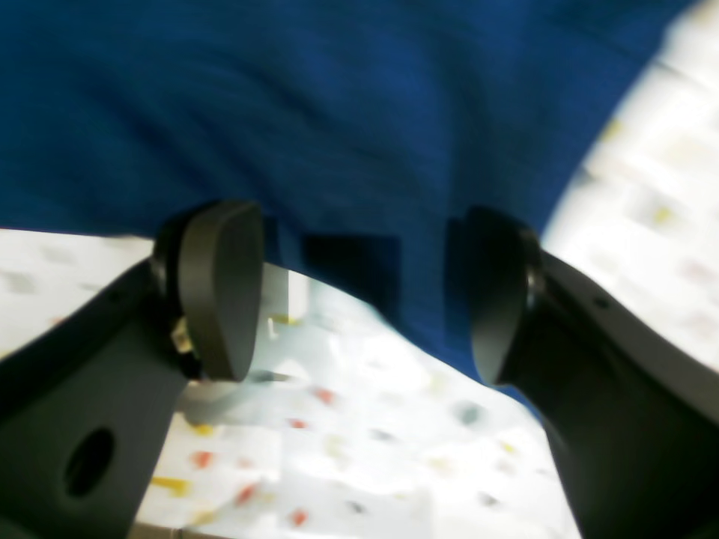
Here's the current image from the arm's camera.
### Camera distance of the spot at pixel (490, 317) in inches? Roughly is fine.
4 inches.

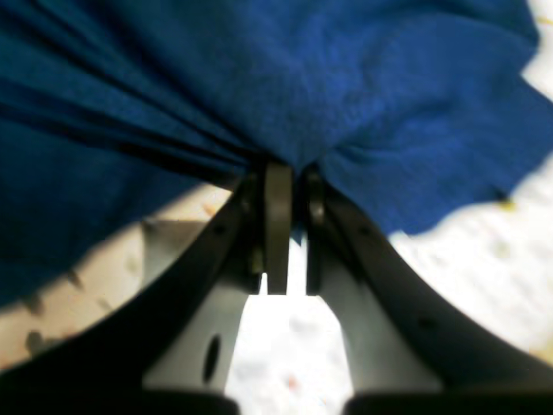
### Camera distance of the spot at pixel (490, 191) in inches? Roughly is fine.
7 inches.

